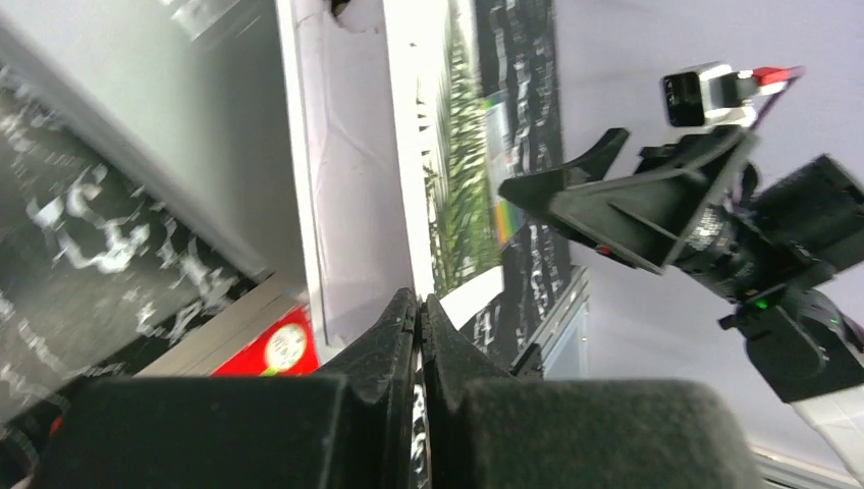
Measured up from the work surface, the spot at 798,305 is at twenty-six centimetres.
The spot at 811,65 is twenty-five centimetres above the work surface.
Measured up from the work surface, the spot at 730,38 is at eighteen centimetres.
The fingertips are fourteen centimetres off the work surface.
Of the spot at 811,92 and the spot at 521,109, the spot at 811,92 is higher.
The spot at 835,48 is twenty-seven centimetres above the work surface.
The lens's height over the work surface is twenty-three centimetres.
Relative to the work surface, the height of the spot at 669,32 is twelve centimetres.
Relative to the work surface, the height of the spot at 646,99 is ten centimetres.
